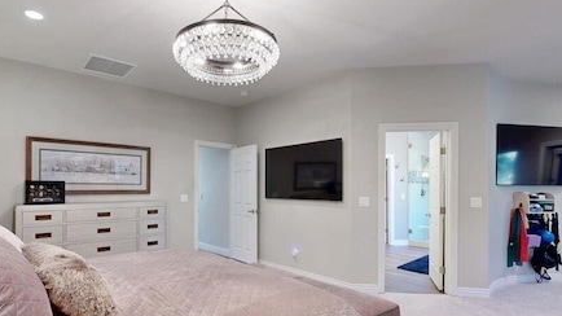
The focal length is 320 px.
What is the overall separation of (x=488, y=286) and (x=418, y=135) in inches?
175

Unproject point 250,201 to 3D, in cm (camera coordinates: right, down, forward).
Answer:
(-54, 74, 520)

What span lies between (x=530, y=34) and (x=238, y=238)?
175 inches

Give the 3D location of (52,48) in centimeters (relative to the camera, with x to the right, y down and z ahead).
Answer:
(-241, -114, 314)

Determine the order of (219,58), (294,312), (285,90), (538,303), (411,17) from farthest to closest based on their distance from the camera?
(285,90) → (538,303) → (411,17) → (219,58) → (294,312)

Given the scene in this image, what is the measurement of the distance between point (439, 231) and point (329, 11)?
9.72 ft

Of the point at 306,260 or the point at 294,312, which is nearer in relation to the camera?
the point at 294,312

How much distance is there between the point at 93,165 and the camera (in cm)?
383

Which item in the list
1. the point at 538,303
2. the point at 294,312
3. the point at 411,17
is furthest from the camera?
the point at 538,303

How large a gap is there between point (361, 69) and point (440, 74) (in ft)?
2.92

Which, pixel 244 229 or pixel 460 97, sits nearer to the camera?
pixel 460 97

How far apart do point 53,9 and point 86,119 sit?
1.65 meters

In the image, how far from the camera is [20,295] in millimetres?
728

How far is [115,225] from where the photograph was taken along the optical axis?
357 centimetres

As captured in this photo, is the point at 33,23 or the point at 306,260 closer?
the point at 33,23

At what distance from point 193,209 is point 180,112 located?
1.53m

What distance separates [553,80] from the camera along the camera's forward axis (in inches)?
191

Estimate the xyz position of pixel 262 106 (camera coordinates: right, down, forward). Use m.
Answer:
(-0.36, -0.82, 5.29)

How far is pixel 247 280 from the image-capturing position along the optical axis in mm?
1730

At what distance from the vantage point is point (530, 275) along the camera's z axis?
4644mm

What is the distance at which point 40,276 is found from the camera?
103cm

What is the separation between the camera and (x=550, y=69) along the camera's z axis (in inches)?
173

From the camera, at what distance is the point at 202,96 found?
497 centimetres
